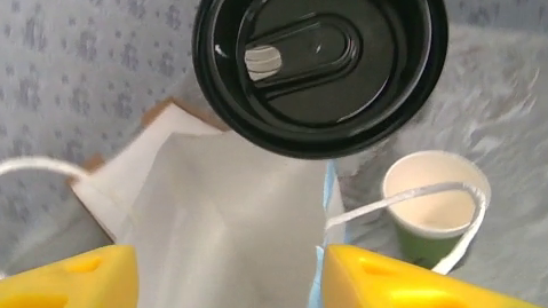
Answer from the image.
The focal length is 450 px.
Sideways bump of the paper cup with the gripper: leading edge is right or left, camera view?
Right.
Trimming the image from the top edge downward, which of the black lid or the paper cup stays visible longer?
The paper cup.
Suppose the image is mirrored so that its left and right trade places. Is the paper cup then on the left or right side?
Left.
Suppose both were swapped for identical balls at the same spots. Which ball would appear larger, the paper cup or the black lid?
The black lid.
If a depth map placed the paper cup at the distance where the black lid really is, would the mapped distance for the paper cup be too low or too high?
Too low.
